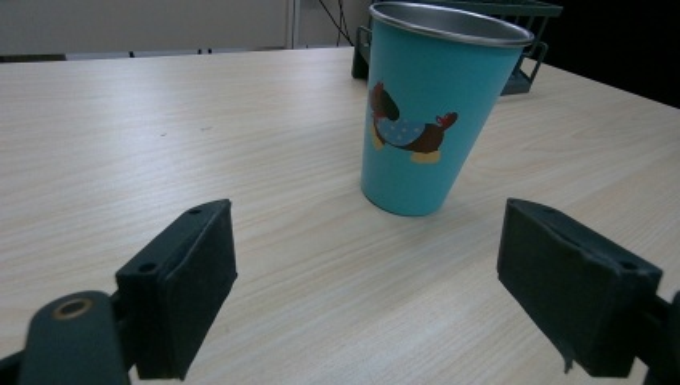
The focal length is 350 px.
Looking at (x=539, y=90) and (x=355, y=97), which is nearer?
(x=355, y=97)

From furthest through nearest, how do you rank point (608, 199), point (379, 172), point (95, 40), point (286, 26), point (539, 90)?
point (286, 26), point (95, 40), point (539, 90), point (608, 199), point (379, 172)

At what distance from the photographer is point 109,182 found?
0.22 metres

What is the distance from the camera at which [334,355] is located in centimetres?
14.6

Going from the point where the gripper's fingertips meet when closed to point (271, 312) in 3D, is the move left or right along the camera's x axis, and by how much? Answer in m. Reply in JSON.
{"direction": "left", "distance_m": 0.041}

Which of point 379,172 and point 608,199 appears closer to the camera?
point 379,172

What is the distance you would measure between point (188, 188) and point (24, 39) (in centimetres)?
156.1

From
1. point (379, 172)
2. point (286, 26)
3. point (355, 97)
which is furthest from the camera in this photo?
point (286, 26)

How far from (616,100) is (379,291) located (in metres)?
0.54

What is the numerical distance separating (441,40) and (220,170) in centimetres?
16.8

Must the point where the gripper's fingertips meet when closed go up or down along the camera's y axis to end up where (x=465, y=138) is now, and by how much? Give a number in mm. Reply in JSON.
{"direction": "up", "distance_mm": 38}

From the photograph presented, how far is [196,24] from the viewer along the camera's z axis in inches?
59.18

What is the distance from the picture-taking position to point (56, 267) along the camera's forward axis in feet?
0.54

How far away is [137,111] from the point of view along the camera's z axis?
302 millimetres

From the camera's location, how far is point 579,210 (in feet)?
0.87

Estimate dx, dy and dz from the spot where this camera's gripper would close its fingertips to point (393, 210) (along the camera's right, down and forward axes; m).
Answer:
(0.026, 0.004, 0.115)

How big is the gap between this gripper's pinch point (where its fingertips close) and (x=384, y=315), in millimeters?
74

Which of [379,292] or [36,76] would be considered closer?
[379,292]

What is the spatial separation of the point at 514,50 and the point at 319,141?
6.65 inches

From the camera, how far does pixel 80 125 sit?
272 mm

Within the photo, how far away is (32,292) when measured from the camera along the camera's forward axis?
0.15 meters

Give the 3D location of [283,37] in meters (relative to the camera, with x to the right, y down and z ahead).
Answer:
(-0.288, -0.782, 1.749)

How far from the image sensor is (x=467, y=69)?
0.531ft

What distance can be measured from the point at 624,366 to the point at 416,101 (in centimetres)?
13.7

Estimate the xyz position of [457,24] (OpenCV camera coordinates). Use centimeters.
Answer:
(7.5, -10.7, 21.9)

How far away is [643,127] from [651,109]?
97mm

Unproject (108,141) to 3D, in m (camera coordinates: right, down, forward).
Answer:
(-0.174, -0.038, 0.259)
